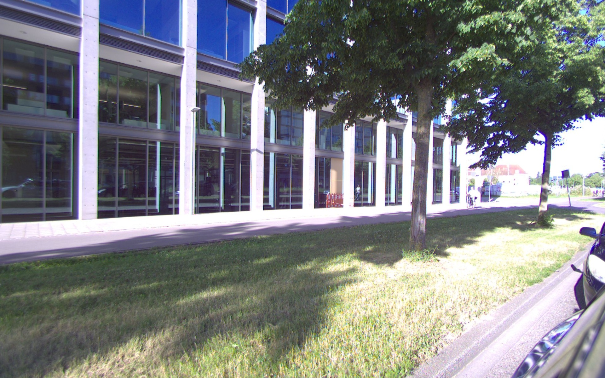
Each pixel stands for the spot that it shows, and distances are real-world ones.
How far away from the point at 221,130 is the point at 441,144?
2557 cm

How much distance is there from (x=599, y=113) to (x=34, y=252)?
20.3m

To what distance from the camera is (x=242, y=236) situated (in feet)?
29.2

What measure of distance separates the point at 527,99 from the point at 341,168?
13248mm

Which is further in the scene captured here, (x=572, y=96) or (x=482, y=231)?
(x=572, y=96)

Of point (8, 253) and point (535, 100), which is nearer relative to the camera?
point (8, 253)

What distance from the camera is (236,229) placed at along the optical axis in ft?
33.7

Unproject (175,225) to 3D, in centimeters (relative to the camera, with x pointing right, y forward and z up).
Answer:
(-420, 1073, -131)

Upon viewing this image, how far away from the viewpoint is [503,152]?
1387 centimetres

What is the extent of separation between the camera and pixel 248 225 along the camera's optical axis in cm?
1106

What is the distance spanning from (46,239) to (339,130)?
2100 cm

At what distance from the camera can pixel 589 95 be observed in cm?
1055

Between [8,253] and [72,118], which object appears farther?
[72,118]

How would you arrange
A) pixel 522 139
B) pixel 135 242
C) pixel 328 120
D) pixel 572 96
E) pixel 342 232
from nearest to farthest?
pixel 135 242 < pixel 328 120 < pixel 342 232 < pixel 572 96 < pixel 522 139

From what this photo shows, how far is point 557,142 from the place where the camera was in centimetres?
1279

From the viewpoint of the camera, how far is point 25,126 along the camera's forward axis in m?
11.9

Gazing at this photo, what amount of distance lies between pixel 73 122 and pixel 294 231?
10.2m

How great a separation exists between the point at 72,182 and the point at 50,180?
691 mm

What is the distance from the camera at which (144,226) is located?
10.2 metres

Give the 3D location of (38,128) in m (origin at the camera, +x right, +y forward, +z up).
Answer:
(-10.12, 12.18, 2.12)

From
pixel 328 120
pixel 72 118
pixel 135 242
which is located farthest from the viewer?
pixel 72 118

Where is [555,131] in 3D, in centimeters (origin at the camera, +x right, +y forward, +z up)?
(1091, 1326, 221)

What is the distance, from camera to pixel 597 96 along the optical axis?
1077 cm
